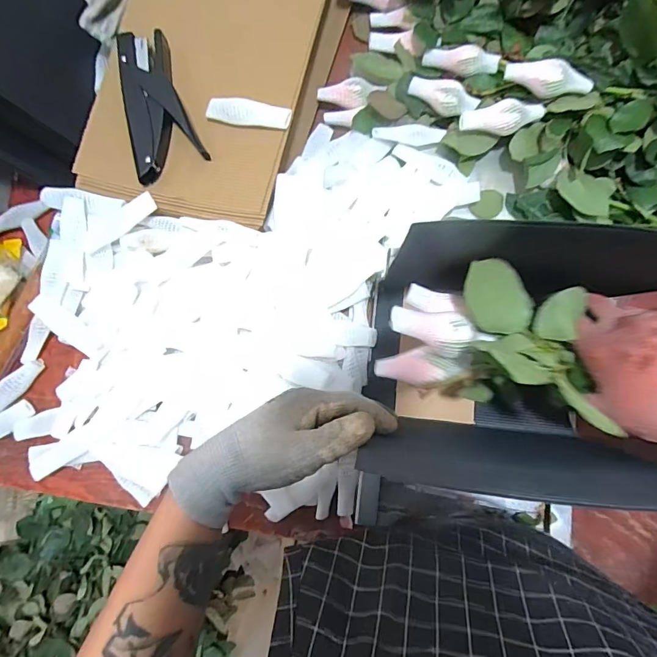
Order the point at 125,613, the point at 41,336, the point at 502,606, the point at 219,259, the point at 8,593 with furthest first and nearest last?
the point at 8,593 > the point at 41,336 > the point at 219,259 > the point at 125,613 > the point at 502,606

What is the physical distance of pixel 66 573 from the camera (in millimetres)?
743

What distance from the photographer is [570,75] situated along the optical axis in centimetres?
42.4

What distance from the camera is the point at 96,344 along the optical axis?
45.7 cm

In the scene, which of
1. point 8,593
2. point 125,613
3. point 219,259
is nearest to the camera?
point 125,613

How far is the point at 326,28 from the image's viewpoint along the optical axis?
1.665 ft

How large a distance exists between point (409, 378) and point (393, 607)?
158mm

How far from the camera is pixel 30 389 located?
1.604 ft

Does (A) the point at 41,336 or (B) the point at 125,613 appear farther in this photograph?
(A) the point at 41,336

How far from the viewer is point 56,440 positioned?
1.508 feet

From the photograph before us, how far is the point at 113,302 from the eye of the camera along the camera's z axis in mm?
450

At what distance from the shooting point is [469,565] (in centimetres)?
24.5

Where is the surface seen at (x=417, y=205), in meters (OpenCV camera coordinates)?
(0.096, -0.133, 0.453)

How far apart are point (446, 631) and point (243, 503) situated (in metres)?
0.304

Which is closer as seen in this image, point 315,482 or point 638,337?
point 638,337

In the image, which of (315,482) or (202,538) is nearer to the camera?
(202,538)

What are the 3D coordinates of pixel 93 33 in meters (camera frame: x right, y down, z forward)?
(-0.268, -0.335, 0.475)

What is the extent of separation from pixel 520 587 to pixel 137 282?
1.375 feet

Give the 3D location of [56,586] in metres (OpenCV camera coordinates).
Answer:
(-0.488, 0.463, 0.749)

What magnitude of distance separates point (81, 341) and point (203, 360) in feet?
0.456

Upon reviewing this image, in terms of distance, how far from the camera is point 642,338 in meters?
0.280

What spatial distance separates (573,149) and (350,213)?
9.44 inches

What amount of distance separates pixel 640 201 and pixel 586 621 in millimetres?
432
